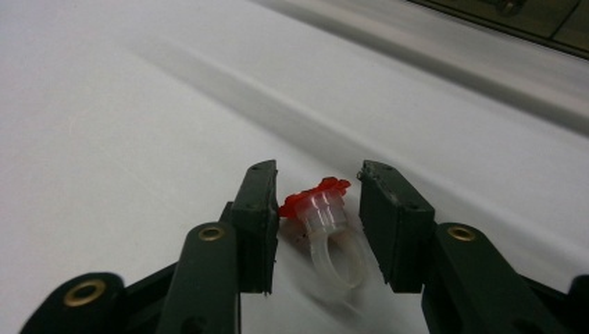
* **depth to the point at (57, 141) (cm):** 13.8
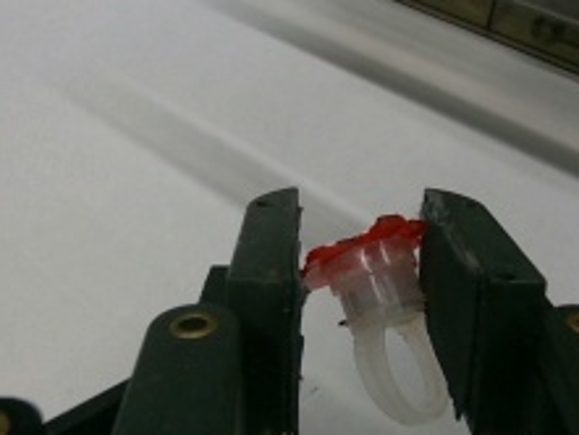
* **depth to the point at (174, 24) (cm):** 22.9
